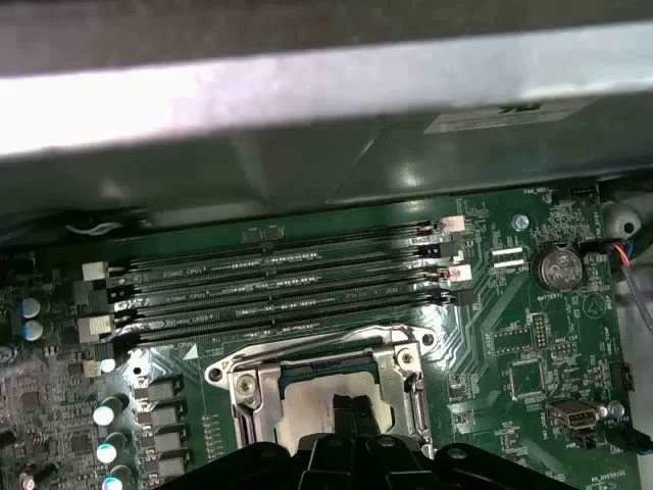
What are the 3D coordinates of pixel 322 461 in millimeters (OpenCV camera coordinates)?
(-1, 51, 96)

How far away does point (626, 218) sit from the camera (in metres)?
0.194

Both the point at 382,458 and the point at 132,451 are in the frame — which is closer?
the point at 382,458

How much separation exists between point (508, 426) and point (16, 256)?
0.747 feet

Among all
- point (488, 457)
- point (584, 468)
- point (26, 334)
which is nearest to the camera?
point (488, 457)

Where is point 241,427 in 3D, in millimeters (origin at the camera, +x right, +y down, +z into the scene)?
(-36, 74, 168)

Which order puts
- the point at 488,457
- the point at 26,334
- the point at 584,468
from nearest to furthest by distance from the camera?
the point at 488,457
the point at 26,334
the point at 584,468

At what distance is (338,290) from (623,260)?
13.9 cm

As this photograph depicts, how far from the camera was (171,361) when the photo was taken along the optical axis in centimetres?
17.0

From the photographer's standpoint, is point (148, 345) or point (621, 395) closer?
point (148, 345)

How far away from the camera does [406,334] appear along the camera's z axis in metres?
0.181

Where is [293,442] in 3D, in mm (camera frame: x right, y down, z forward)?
(-14, 82, 170)

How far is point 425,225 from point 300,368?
0.279 ft

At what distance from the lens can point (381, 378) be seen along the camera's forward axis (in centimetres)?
17.4

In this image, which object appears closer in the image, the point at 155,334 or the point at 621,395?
the point at 155,334

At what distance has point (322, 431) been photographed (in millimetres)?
170

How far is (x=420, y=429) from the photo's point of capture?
17.6cm

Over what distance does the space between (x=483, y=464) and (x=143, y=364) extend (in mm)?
135

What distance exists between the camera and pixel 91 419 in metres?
0.165

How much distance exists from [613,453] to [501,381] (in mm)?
66

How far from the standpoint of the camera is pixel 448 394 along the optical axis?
0.183 meters

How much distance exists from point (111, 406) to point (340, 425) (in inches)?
3.81

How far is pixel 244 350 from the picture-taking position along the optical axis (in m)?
0.173
